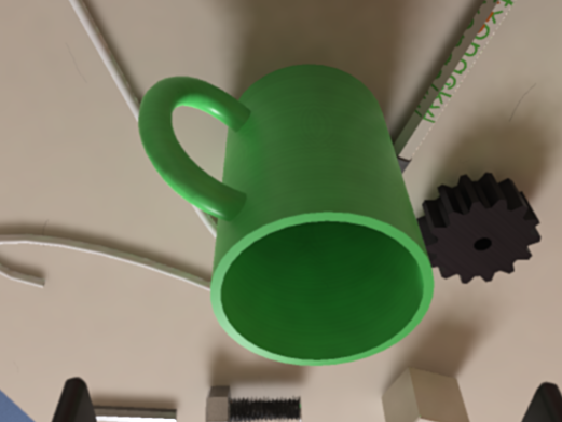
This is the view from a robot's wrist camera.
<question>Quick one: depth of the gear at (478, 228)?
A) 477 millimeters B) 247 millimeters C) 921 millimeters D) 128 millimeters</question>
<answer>B)</answer>
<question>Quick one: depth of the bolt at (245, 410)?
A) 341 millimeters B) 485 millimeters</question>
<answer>A)</answer>
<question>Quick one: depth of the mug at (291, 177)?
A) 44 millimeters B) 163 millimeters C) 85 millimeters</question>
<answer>B)</answer>
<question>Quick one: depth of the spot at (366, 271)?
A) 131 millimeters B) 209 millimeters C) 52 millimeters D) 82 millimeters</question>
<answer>B)</answer>
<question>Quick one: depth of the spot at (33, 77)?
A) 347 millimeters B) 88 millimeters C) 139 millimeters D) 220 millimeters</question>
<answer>D)</answer>
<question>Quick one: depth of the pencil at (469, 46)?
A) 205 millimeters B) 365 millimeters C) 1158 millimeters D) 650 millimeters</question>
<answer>A)</answer>
